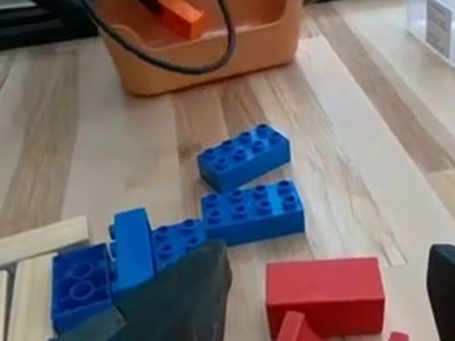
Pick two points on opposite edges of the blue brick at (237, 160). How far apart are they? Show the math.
True size ≈ 6.8 cm
Edges: (203, 178), (284, 137)
Apparent size = √((284 − 203)² + (178 − 137)²) = 91 px
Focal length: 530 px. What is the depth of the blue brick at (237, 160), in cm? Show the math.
Depth = focal length × true size ÷ apparent size = 530 × 6.8 ÷ 91 = 39.6 cm
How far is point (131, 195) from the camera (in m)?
0.389
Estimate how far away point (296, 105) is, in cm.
47.5
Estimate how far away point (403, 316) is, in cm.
28.6
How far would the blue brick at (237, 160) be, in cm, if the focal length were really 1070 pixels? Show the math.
Depth = focal length × true size ÷ apparent size = 1070 × 6.8 ÷ 91 = 80.0 cm
